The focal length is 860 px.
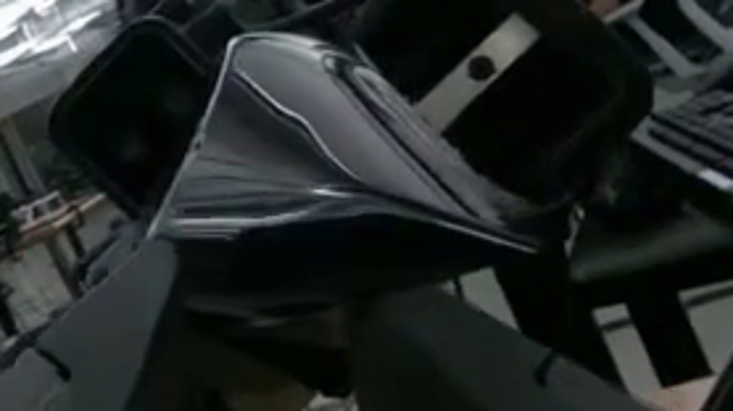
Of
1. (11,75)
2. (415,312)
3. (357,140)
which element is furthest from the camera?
(11,75)

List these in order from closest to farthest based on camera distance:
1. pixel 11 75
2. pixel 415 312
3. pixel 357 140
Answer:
pixel 415 312, pixel 357 140, pixel 11 75

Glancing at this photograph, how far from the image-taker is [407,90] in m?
0.210

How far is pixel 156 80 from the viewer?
22.8cm

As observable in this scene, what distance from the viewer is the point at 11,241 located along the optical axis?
4.426 metres

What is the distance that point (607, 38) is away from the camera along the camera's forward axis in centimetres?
20.1

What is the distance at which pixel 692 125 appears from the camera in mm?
1125

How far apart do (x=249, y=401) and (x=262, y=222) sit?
79 mm

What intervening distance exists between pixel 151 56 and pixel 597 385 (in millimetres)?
177

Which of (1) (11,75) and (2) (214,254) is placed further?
(1) (11,75)

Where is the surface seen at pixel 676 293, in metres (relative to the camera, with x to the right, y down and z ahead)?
(0.291, 0.082, 0.910)

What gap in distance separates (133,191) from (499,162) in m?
0.097

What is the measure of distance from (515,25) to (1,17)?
5125mm

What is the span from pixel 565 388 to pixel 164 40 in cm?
17.7

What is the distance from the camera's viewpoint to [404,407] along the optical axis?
8.9 centimetres

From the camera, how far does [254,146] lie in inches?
4.71

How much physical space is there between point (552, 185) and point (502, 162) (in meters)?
0.013

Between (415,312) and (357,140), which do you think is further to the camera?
(357,140)

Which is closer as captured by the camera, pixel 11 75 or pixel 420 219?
pixel 420 219

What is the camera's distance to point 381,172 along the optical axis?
0.118 metres

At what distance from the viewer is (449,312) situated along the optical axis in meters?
0.089

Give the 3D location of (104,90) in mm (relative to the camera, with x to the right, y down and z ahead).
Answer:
(-72, -31, 225)

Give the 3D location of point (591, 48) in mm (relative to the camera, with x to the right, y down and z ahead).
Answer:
(49, -36, 202)
